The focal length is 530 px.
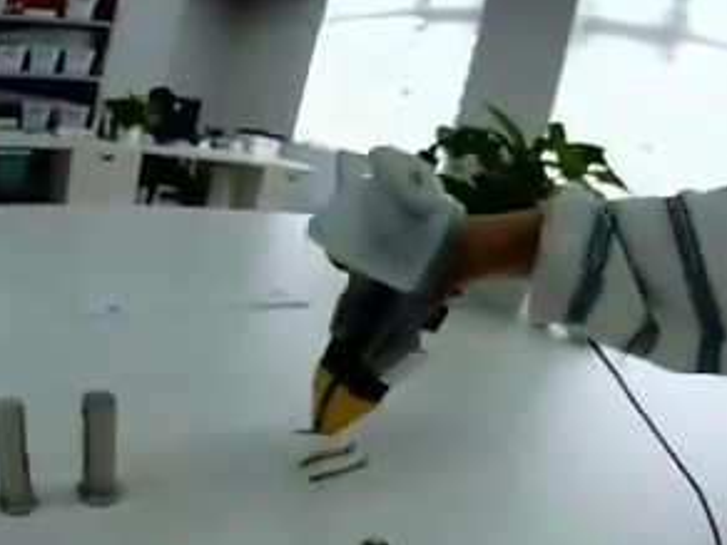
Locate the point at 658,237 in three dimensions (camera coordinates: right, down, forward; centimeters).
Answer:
(17.6, -2.9, 28.2)

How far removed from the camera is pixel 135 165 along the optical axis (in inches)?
107.17

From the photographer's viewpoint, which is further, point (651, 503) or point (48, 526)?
point (651, 503)

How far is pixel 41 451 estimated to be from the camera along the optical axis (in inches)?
10.82

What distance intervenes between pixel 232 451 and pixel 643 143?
8.442ft

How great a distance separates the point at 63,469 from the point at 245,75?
5289mm

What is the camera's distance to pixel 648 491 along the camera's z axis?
0.433 metres

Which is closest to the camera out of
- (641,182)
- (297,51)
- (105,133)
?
(641,182)

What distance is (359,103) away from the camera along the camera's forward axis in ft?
12.670

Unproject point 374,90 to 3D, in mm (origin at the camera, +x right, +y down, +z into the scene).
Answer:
(106, -1350, 3750)

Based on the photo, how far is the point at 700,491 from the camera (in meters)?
0.454

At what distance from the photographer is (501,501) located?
0.360 metres

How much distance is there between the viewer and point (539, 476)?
1.340 feet

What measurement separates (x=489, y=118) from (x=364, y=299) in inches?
110.58

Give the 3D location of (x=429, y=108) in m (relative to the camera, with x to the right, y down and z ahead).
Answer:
(0.447, -1.101, 3.385)

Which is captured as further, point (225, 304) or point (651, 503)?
point (225, 304)

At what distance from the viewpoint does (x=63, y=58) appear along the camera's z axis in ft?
13.408

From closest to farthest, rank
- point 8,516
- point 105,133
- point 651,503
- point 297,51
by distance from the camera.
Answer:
point 8,516
point 651,503
point 105,133
point 297,51

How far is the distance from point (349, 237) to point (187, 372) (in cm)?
22.0

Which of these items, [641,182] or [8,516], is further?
[641,182]

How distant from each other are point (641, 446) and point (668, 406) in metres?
0.235

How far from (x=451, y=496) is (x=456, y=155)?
73.9cm

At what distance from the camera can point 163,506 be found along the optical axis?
265 millimetres
